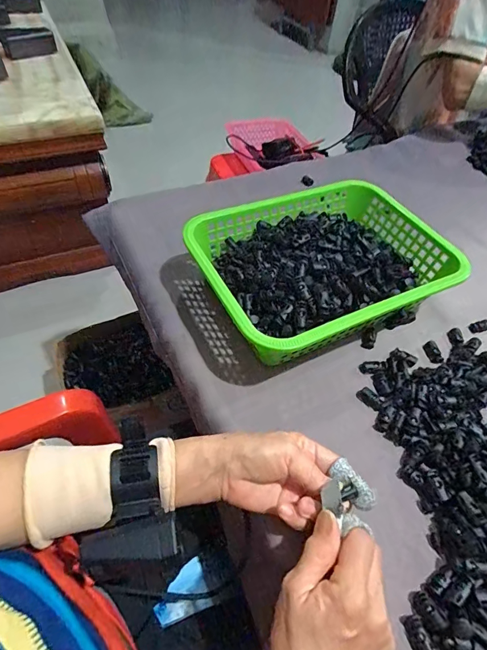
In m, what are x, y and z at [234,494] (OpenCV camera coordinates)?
(-0.007, 0.140, 0.320)

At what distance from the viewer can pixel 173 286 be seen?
0.504 m

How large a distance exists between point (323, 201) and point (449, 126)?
0.559m

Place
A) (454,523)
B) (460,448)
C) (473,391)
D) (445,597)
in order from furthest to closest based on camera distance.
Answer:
(473,391), (460,448), (454,523), (445,597)

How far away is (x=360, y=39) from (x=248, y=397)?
105.9 cm

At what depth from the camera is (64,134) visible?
882mm

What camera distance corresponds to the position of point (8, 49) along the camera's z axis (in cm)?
99.0

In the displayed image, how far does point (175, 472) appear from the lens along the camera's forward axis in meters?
0.309

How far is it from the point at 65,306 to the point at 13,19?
863mm

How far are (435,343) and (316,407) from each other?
0.590 feet

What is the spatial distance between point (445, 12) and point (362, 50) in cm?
29.8

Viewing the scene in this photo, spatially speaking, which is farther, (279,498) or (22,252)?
(22,252)

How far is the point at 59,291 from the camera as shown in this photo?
3.667 ft

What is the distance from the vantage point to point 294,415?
40.2cm

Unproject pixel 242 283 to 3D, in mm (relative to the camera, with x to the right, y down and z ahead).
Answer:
(-2, -49, 449)

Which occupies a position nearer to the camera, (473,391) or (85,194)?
(473,391)

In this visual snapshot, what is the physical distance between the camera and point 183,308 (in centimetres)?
48.3

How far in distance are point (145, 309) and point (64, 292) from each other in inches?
28.79

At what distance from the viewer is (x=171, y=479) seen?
30.5 cm

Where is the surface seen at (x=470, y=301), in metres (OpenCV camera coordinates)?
(0.307, -0.031, 0.524)

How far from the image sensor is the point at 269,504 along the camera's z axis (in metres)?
0.325

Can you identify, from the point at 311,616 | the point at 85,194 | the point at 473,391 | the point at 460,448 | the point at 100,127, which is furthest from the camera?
the point at 85,194
